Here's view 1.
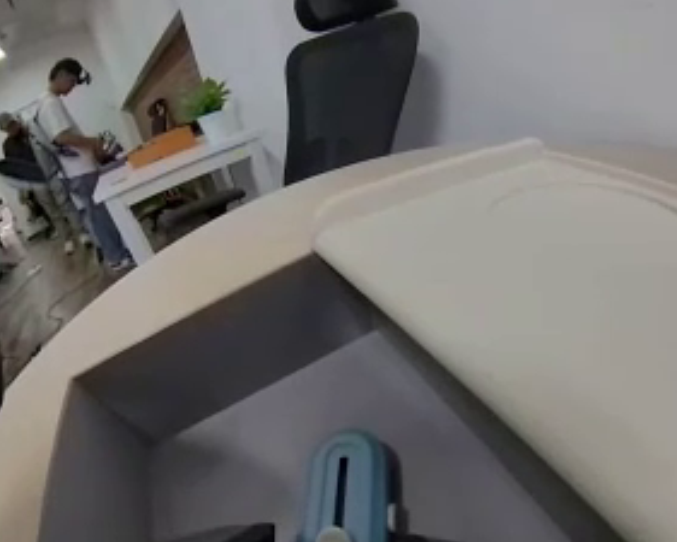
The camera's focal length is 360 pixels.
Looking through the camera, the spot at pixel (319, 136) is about 1072 mm away.
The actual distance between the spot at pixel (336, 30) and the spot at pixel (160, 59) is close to 2818 mm.
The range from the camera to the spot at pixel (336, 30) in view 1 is 967 mm.
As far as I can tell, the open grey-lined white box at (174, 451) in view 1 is 155 mm from the camera.
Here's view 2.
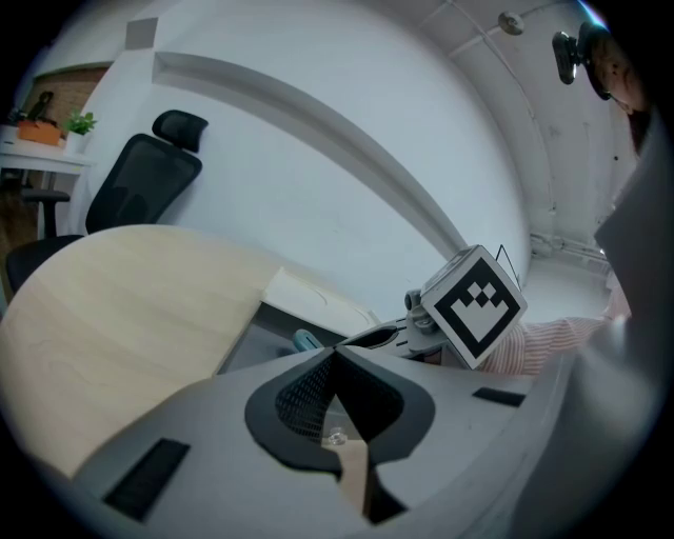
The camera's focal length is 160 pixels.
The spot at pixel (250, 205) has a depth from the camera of 711 mm.
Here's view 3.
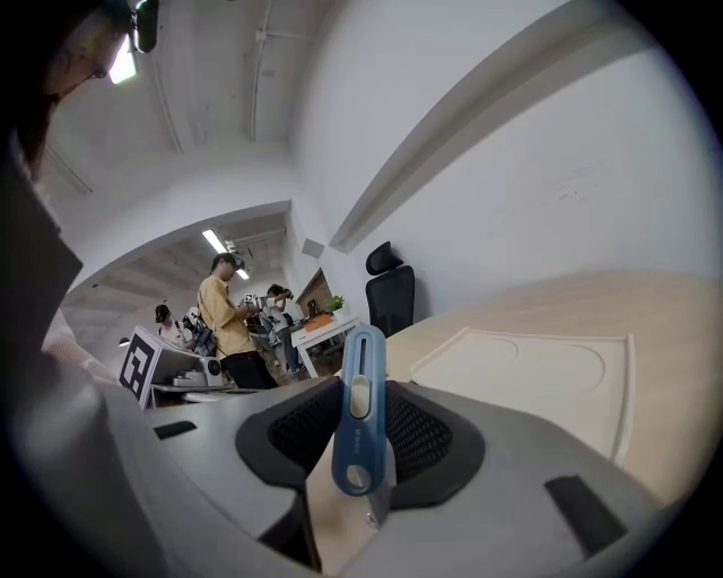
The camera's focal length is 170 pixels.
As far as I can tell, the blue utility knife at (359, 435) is 83 mm from the camera.
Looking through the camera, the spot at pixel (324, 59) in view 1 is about 996 mm away.
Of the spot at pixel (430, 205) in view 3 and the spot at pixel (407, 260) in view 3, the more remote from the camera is the spot at pixel (407, 260) in view 3.
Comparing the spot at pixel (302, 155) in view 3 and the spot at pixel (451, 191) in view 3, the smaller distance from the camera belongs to the spot at pixel (451, 191) in view 3.
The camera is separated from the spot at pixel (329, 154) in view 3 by 1065 mm.
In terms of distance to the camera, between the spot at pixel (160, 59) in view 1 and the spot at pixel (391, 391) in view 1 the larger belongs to the spot at pixel (160, 59) in view 1.
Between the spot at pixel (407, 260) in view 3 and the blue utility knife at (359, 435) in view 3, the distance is 1058 mm.
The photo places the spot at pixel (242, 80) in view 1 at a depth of 1451 mm.
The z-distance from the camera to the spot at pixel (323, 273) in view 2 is 914 mm.
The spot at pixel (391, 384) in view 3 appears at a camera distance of 96 mm.
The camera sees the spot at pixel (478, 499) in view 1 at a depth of 105 mm.
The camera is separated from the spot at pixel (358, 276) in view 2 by 981 mm.
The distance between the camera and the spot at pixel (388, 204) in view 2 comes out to 905 mm.
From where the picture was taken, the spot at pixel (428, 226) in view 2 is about 1028 mm away.
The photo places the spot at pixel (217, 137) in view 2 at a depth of 560 mm.
